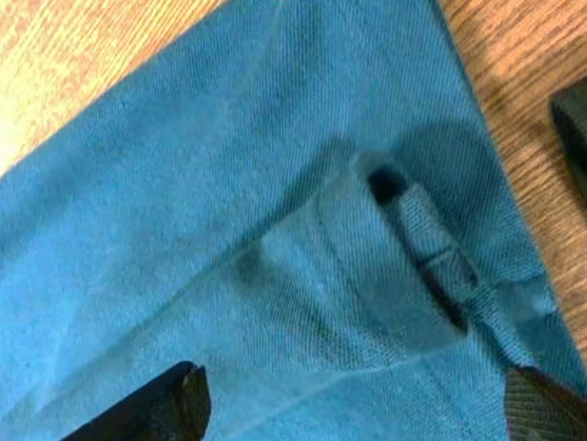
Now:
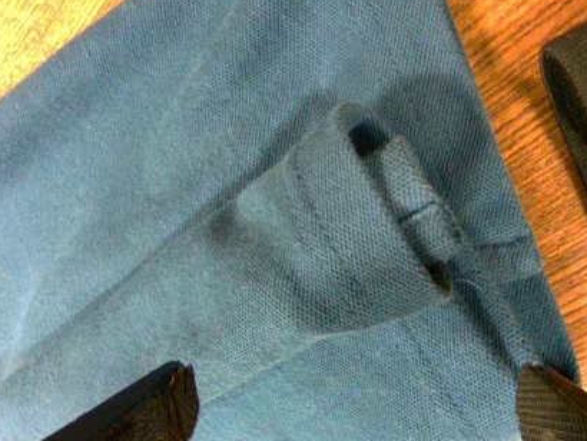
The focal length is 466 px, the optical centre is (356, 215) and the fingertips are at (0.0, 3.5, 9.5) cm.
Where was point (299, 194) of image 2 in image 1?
[322, 239]
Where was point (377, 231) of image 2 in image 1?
[396, 275]
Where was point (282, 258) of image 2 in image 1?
[306, 299]
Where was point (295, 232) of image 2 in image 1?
[318, 275]
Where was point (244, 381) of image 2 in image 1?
[270, 416]
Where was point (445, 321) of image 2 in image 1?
[464, 360]
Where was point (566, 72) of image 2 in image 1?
[574, 123]
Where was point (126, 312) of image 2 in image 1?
[156, 348]
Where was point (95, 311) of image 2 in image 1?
[126, 346]
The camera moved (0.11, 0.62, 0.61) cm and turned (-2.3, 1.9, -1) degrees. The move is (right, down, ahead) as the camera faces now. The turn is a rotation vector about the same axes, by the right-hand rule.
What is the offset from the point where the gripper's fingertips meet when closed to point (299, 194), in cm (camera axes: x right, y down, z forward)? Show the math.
In image 1: (322, 239)
Lens distortion: small
Corrected for the turn = (322, 239) rotated by (2.3, -1.9, 1) degrees = (306, 220)
Parallax in y = 220 − 194 = 26 px
Pixels from centre = 220 − 215 = 5 px
Depth = (focal length × move down − pixels from centre × move ahead) ÷ parallax = (466 × 0.62 − 5 × 0.61) ÷ 26 = (288.92 − 3.05) ÷ 26 = 285.87 ÷ 26 = 11.0 cm
Right of the camera = (x − centre x) × depth ÷ focal length = (299 − 356) × 11.0 ÷ 466 = -1.3 cm
Down from the camera = (y − centre y) × depth ÷ focal length = (194 − 215) × 11.0 ÷ 466 = -0.5 cm
From the fingertips = (right, down, depth) − fingertips = (-1.3, -0.5, 11.0) − (0.0, 3.5, 9.5) = (-1.3, -4.0, 1.5) cm
If I closed now, would that point be between the fingertips? no
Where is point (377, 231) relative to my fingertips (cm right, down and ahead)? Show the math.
In image 1: (396, 275)
Lens distortion: small
Corrected for the turn = (396, 275) rotated by (2.3, -1.9, 1) degrees = (379, 257)
Parallax in y = 257 − 231 = 26 px
Pixels from centre = 257 − 215 = 42 px
Depth = (focal length × move down − pixels from centre × move ahead) ÷ parallax = (466 × 0.62 − 42 × 0.61) ÷ 26 = (288.92 − 25.62) ÷ 26 = 263.3 ÷ 26 = 10.1 cm
Right of the camera = (x − centre x) × depth ÷ focal length = (377 − 356) × 10.1 ÷ 466 = 0.5 cm
Down from the camera = (y − centre y) × depth ÷ focal length = (231 − 215) × 10.1 ÷ 466 = 0.3 cm
From the fingertips = (right, down, depth) − fingertips = (0.5, 0.3, 10.1) − (0.0, 3.5, 9.5) = (0.5, -3.2, 0.6) cm
If I closed now, would that point be between the fingertips? no
